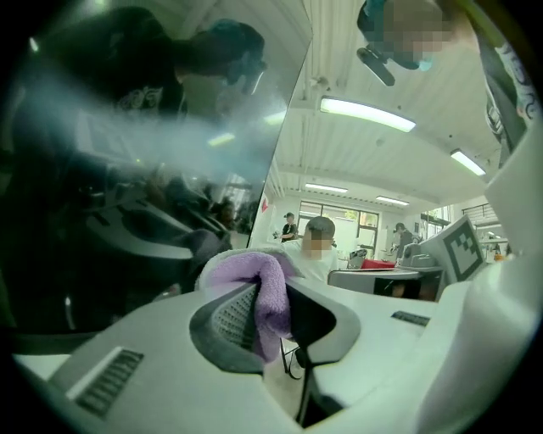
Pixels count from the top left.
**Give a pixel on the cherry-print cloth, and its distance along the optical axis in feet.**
I can't spot any cherry-print cloth.

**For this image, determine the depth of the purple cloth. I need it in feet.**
Roughly 0.3 ft.

